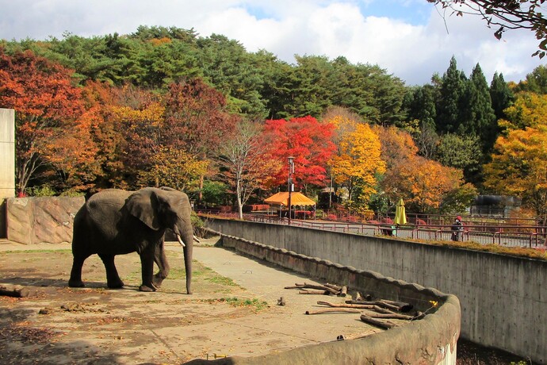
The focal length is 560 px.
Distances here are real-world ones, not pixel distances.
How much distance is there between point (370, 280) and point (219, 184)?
35.7m

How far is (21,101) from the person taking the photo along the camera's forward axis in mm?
34344

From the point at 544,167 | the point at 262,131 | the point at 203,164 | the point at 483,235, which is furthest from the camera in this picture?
the point at 262,131

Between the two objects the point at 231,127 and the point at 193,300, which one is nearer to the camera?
the point at 193,300

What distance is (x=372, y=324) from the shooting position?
496 inches

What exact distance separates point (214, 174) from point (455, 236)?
26.4 metres

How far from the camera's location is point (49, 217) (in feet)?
89.1

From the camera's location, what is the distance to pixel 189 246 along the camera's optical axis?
1485 centimetres

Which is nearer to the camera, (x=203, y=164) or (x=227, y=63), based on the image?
(x=203, y=164)

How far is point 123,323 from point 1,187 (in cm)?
1830

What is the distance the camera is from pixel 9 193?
26516 millimetres

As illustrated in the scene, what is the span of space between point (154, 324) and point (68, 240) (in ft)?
60.8

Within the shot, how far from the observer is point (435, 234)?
26.0 metres

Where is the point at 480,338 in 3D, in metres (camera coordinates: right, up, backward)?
(6.43, -4.85, -17.31)

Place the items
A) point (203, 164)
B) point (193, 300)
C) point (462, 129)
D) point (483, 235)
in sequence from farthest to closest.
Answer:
1. point (462, 129)
2. point (203, 164)
3. point (483, 235)
4. point (193, 300)

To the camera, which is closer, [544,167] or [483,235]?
[483,235]

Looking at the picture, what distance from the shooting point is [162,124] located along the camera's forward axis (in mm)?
42906

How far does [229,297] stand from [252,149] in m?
30.7

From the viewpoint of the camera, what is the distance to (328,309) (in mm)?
13695

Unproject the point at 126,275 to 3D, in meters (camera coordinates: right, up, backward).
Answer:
(-4.94, -3.13, -18.67)

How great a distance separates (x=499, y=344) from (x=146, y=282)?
10.5 metres

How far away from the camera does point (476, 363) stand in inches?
609

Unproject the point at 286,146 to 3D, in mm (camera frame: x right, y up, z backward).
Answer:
(1129, 3113, -48000)
